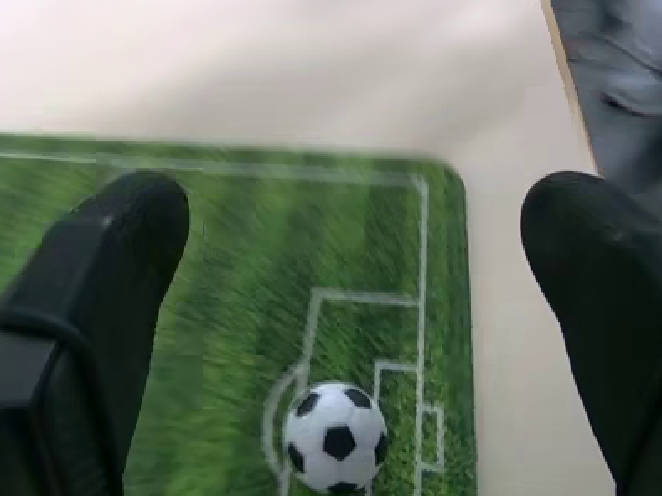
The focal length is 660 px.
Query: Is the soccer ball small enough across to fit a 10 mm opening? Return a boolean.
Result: false
